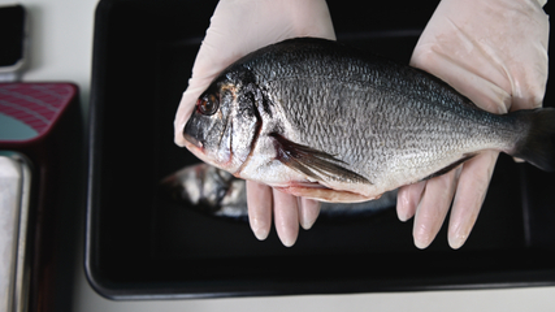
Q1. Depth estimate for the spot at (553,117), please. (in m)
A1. 0.331 metres

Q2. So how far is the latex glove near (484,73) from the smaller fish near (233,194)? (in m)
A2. 0.216 metres

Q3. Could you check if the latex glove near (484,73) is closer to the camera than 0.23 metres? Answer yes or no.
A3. No

